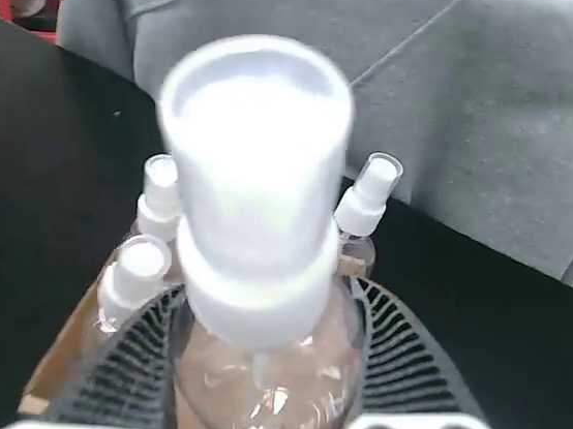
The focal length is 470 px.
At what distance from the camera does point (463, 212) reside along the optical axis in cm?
44.8

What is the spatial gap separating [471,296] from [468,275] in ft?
0.069

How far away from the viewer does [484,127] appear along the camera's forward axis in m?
0.408

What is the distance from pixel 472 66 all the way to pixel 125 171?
11.61 inches

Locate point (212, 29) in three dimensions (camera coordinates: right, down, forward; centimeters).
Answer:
(-6.5, -16.4, 41.3)

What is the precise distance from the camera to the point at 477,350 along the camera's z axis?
34.0cm

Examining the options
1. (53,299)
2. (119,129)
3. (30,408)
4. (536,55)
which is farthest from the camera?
(119,129)

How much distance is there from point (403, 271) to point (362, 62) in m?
0.174

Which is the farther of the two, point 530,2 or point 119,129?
point 119,129

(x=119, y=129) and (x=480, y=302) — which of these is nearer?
(x=480, y=302)

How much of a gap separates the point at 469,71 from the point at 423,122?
0.058 metres

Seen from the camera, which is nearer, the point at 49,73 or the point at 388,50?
the point at 388,50

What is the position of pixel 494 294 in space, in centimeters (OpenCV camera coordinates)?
(16.6, 6.3, 38.1)

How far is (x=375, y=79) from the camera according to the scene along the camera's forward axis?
15.64 inches

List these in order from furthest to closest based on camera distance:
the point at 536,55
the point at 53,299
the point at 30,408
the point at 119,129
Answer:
the point at 119,129 → the point at 536,55 → the point at 53,299 → the point at 30,408

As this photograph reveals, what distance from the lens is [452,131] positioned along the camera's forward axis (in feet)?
1.376

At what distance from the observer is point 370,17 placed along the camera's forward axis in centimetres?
35.5

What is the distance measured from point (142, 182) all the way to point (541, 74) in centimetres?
32.8

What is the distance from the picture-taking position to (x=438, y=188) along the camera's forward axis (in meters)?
0.451

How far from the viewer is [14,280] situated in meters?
0.307

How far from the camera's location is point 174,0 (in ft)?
1.317

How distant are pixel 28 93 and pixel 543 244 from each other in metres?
0.506

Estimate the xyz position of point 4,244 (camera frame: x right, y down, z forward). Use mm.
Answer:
(-197, 21, 325)
